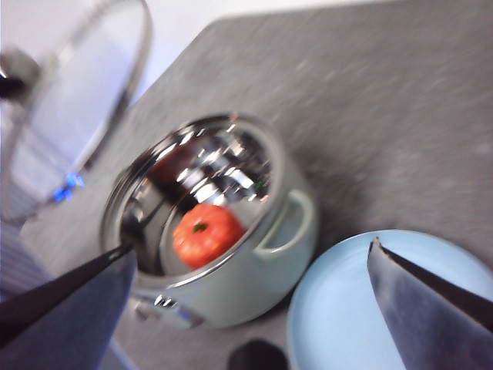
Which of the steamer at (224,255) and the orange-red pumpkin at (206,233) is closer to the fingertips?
steamer
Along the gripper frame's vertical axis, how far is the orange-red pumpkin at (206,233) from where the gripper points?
4.6 inches down
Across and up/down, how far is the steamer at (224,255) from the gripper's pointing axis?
1.0 inches left, 4.0 inches down
